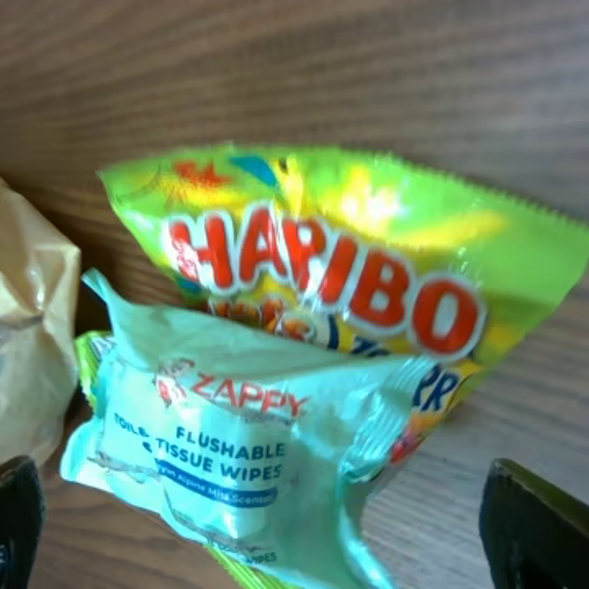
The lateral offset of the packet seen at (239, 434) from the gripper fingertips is 5 mm left.
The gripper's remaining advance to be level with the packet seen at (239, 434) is 38 mm.
